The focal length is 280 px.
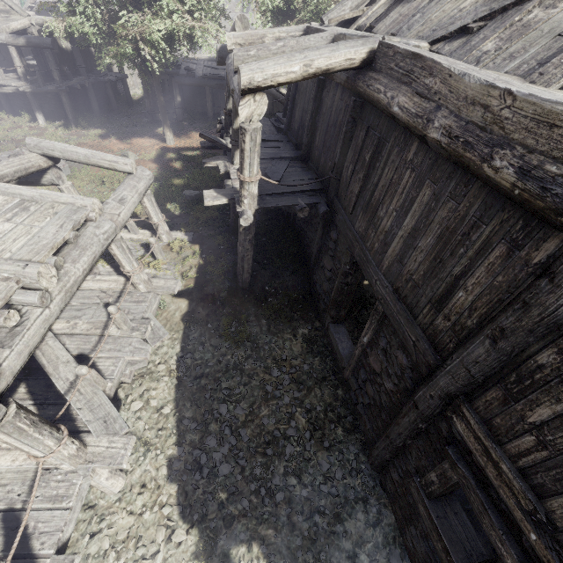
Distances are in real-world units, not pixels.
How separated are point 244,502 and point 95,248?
19.8ft

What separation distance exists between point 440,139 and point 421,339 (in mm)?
2687

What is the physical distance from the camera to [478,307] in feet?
10.6

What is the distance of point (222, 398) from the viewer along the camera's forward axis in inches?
276

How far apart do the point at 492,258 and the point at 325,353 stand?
18.5 ft

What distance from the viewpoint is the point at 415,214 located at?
4.20 metres

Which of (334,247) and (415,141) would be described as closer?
(415,141)

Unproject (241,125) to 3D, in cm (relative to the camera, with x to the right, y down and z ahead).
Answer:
(-76, -297, 536)

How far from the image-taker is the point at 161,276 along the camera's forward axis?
27.9 ft

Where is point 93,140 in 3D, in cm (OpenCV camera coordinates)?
(-1184, -890, 1775)

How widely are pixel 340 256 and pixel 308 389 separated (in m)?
3.56

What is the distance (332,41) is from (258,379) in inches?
328

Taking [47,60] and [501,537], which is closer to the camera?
[501,537]

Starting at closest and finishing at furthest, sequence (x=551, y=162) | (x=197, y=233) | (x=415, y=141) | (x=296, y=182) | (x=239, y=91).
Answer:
(x=551, y=162), (x=415, y=141), (x=239, y=91), (x=296, y=182), (x=197, y=233)

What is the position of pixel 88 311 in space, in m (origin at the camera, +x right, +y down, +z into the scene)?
(-4.94, 0.78, 7.20)

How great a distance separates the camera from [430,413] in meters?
3.95

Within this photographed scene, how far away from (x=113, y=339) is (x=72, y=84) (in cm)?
2153

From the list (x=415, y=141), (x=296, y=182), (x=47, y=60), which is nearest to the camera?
(x=415, y=141)

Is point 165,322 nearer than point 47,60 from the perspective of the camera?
Yes

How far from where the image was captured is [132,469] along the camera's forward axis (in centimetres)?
602

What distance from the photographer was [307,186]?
733 cm

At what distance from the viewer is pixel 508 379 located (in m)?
2.94

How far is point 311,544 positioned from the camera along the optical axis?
5.48 metres
